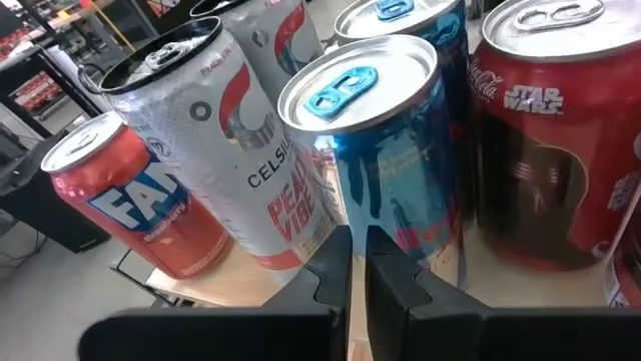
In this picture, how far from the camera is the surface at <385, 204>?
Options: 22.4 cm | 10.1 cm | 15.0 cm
10.1 cm

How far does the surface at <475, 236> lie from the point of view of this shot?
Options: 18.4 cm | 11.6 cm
18.4 cm

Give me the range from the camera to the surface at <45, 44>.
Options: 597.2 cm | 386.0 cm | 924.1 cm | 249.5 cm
249.5 cm

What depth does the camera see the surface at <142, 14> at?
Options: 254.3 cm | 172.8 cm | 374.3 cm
374.3 cm

